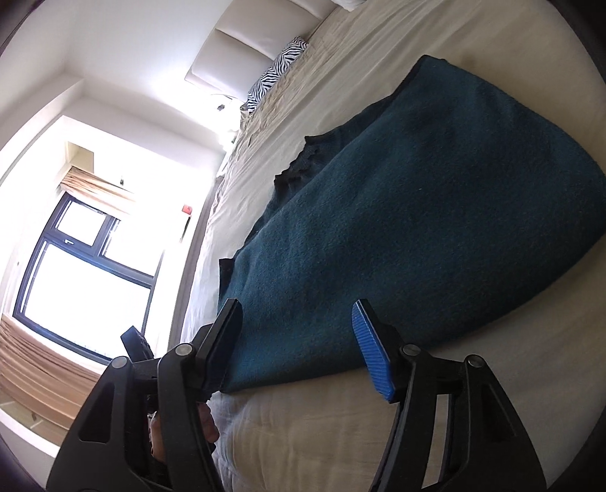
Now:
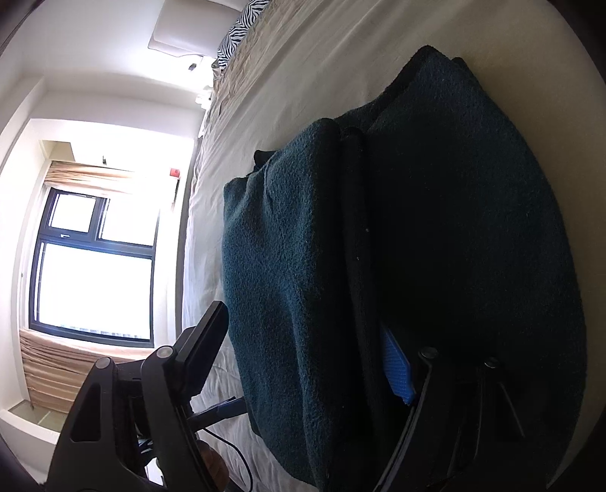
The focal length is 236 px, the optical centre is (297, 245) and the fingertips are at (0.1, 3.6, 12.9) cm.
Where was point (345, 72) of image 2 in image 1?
[377, 83]
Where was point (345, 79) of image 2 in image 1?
[377, 87]
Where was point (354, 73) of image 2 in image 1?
[382, 84]
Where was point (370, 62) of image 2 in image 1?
[394, 75]
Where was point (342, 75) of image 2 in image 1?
[375, 85]
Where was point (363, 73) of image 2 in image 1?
[388, 83]
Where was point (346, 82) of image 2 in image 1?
[376, 90]
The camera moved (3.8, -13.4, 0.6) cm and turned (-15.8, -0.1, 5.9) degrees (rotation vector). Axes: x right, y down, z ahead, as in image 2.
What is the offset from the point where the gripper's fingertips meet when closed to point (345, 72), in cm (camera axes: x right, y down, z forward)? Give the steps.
Match in image 1: (377, 83)
Lens distortion: too large to triangulate
Estimated depth: about 18.7 cm
Right of the camera: about 4.8 cm
Down from the camera: about -17.5 cm
From the fingertips = (right, down, depth) - fingertips = (4.8, -17.5, 18.7) - (0.1, 3.6, 12.9) = (4.7, -21.1, 5.8) cm
Between the fingers? no
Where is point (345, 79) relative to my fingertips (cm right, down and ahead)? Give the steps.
Match in image 1: (377, 87)
Lens distortion: too large to triangulate
Estimated depth: about 18.8 cm
Right of the camera: about 4.7 cm
Down from the camera: about -16.5 cm
From the fingertips = (right, down, depth) - fingertips = (4.7, -16.5, 18.8) - (0.1, 3.6, 12.9) = (4.6, -20.1, 5.9) cm
Between the fingers? no
